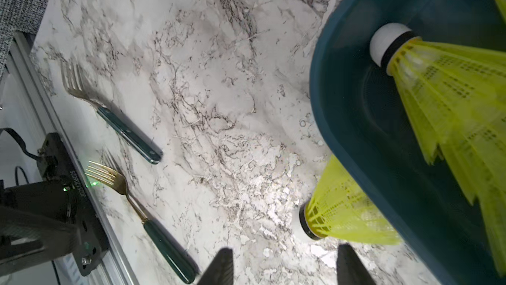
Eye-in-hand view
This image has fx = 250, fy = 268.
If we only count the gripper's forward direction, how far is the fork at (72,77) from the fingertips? 28.6cm.
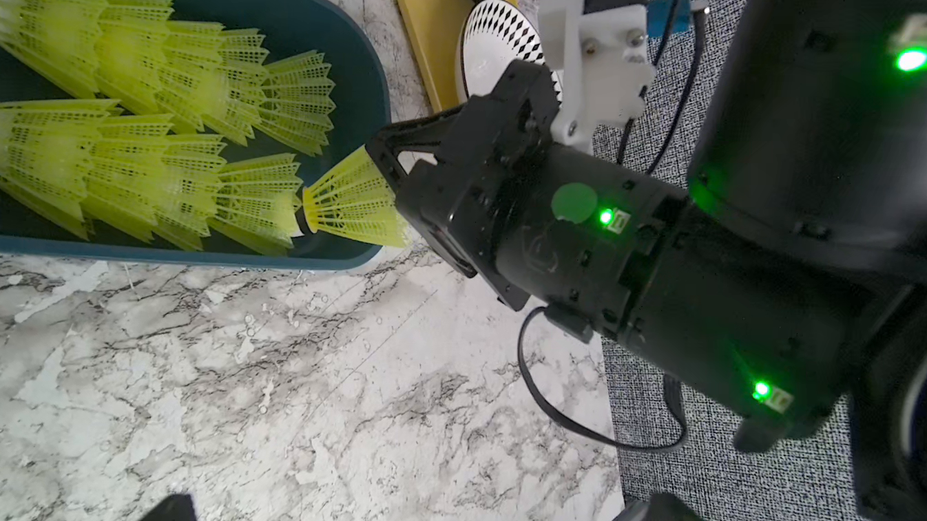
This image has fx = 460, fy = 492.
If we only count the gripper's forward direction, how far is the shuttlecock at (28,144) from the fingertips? 13.6cm.
